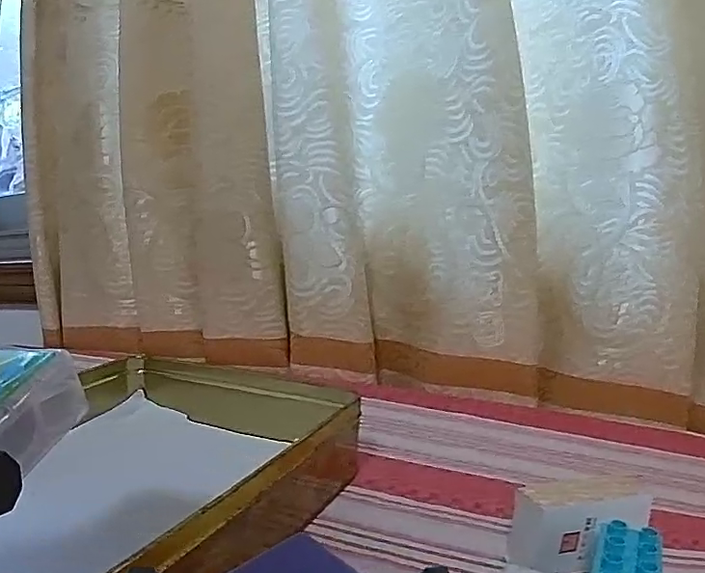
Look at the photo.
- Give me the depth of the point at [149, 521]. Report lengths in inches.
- 10.8 inches
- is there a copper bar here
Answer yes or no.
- no
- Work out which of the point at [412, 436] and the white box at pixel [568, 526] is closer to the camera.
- the white box at pixel [568, 526]
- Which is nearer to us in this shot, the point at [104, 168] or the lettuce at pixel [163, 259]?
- not in the image
